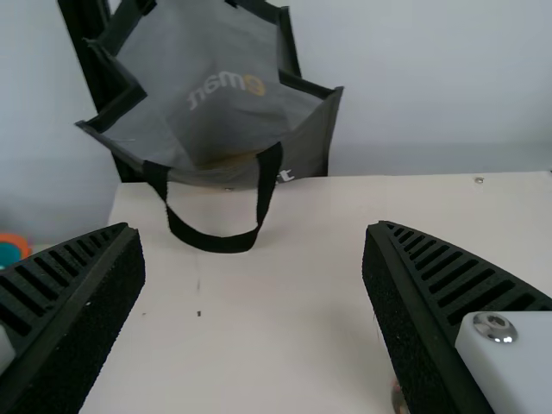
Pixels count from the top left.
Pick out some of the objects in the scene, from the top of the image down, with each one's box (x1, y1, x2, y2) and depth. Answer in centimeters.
gray tote bag: [77, 0, 342, 253], 57.5 cm
orange and teal object: [0, 234, 31, 270], 38.2 cm

